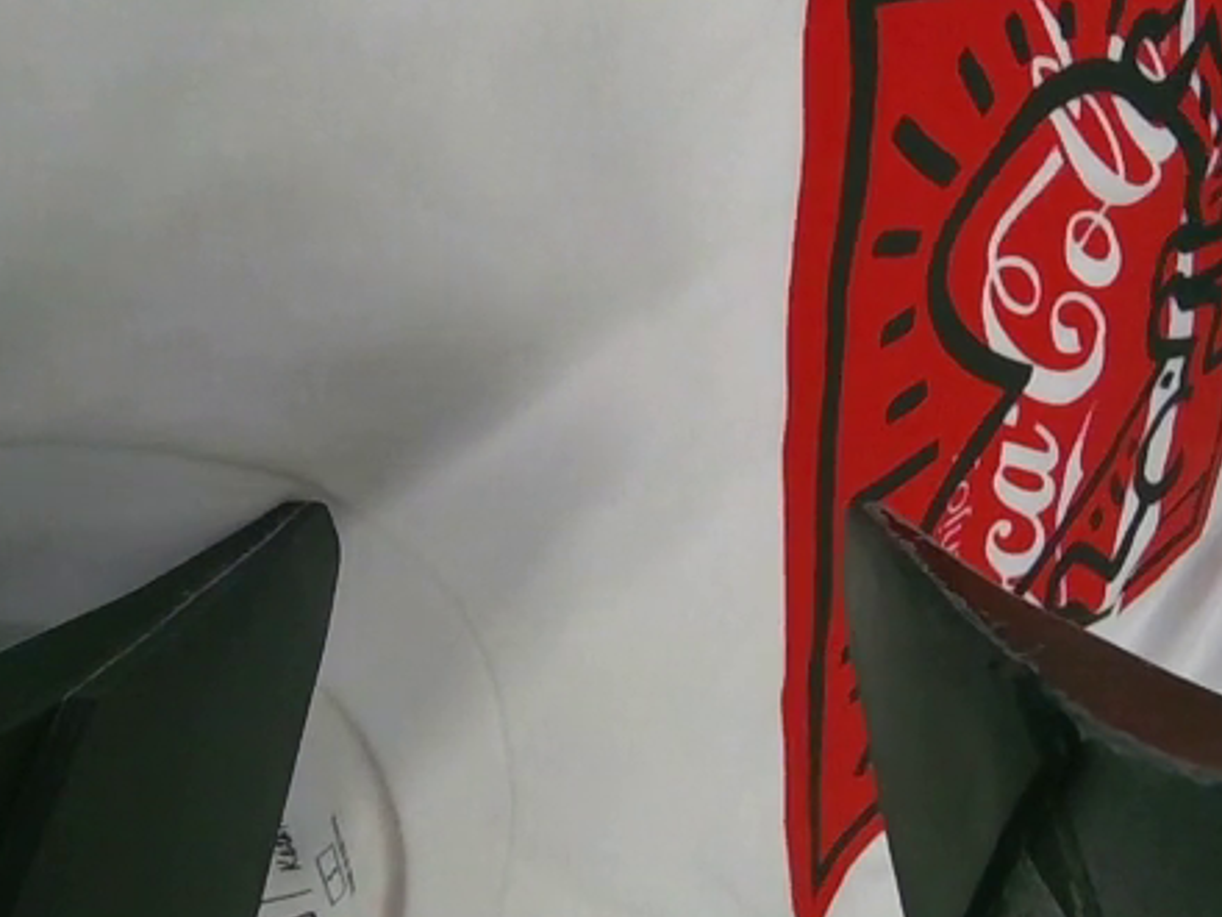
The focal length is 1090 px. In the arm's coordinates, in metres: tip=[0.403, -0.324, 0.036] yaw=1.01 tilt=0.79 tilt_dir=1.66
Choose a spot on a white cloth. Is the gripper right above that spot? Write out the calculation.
White cloth: pixel (268, 65)
Spot straight below the gripper: (482, 449)
Gap right in the picture ≈ -0.027 m
Gap up in the picture ≈ 0.061 m
Picture right, in the arm's axes = (cos(yaw), sin(yaw)) = (cos(1.01), sin(1.01)) = (0.532, 0.847)
Picture up, in the arm's axes = (-sin(yaw), cos(yaw)) = (-0.847, 0.532)
Move = gap right × picture right + gap up × picture up = -0.027 × (0.532, 0.847) + 0.061 × (-0.847, 0.532) = (-0.066, 0.010) m
Goal = tip + move = (0.403, -0.324) + (-0.066, 0.010) = (0.337, -0.314) m
Distance to move = √((-0.066)² + 0.010²) = 0.067 m
Lined up (within 0.02 m)? 0.067 ≥ 0.02, so no
